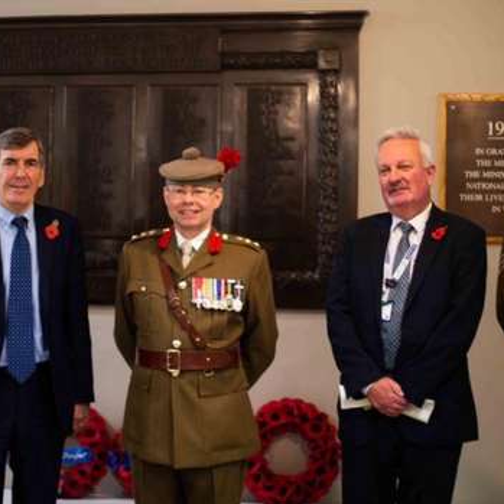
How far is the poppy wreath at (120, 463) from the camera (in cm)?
421.1
